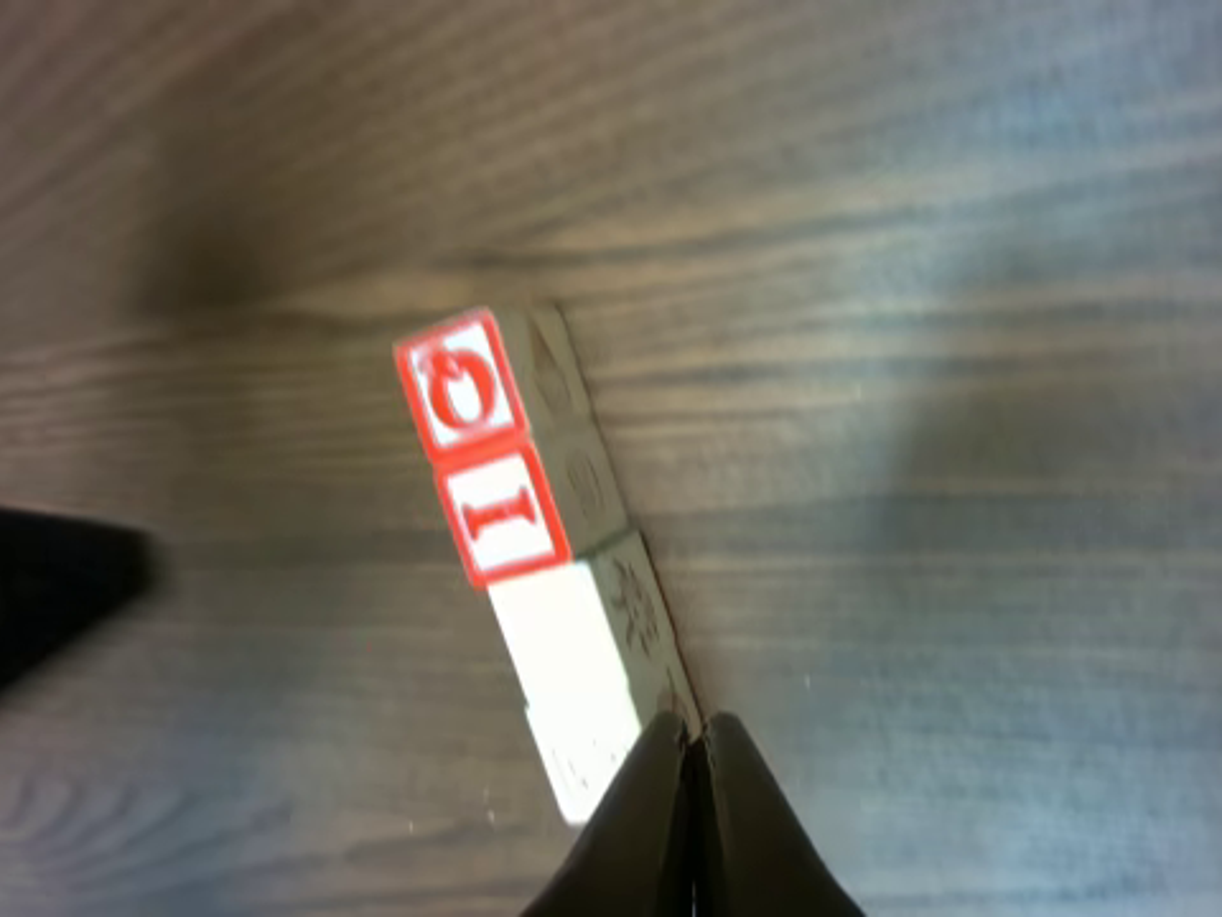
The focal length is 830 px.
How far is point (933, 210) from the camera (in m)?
0.173
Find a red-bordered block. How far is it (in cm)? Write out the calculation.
Pixel: (451, 357)
Opposite edges: (440, 325), (480, 446)
Apparent size = sqrt((480 - 440)^2 + (446 - 325)^2) = 127 px
True size: about 2.9 cm
Distance from the camera = focal length * true size / apparent size = 830 * 2.9 / 127 = 19.0 cm
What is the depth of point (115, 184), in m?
0.257
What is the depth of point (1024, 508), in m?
0.176
